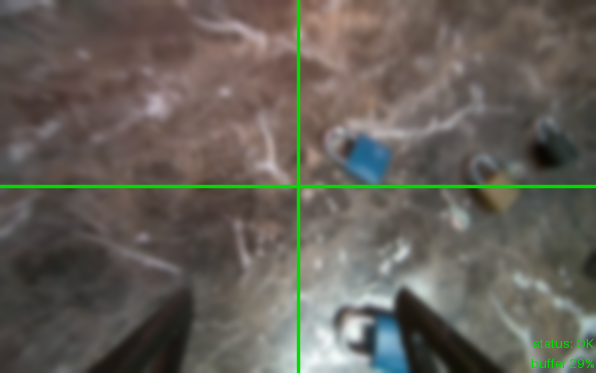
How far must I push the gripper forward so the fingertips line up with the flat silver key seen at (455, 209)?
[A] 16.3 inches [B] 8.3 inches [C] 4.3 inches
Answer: C
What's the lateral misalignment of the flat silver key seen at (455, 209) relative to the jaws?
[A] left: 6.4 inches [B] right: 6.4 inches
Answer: B
